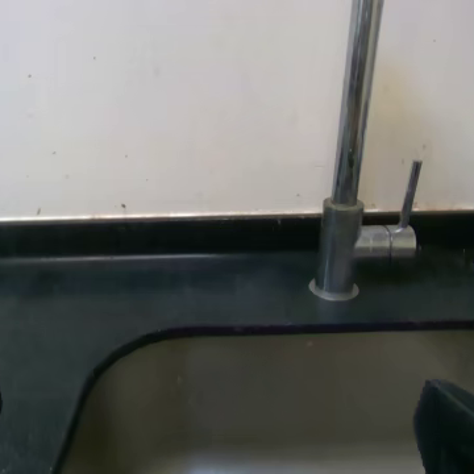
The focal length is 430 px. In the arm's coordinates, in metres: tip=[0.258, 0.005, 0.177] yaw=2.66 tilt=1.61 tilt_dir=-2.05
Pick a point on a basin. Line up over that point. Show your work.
Basin: at (283, 402)
Where the gripper would land: below the picture
Offset right in the picture ≈ 0.043 m
Offset up in the picture ≈ 0.179 m
Picture right, in the arm's axes = (cos(yaw), sin(yaw)) = (cos(2.66), sin(2.66)) = (-0.886, 0.463)
Picture up, in the arm's axes = (-sin(yaw), cos(yaw)) = (-0.463, -0.886)
Move = offset right * picture right + offset up * picture up = 0.043 * (-0.886, 0.463) + 0.179 * (-0.463, -0.886) = (-0.121, -0.139) m
Goal = tip + move = (0.258, 0.005) + (-0.121, -0.139) = (0.137, -0.134) m
Distance to move = sqrt((-0.121)^2 + (-0.139)^2) = 0.184 m
Already lined up (within 0.02 m)? 0.184 >= 0.02, so no
